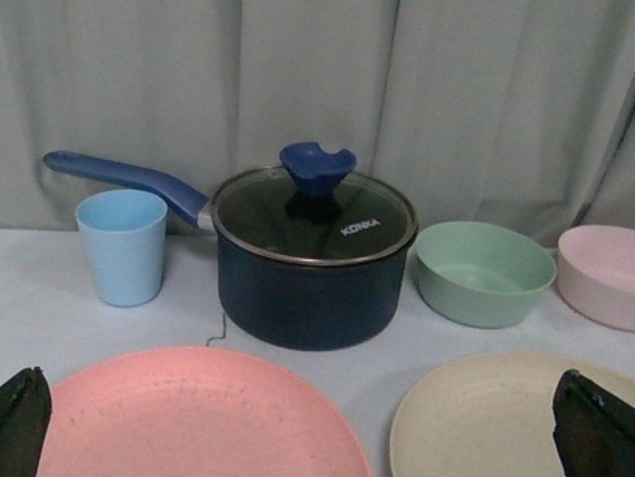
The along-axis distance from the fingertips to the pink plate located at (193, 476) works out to 19.1 cm.
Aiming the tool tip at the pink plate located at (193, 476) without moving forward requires 3.4 cm to the left and 25.7 cm down.
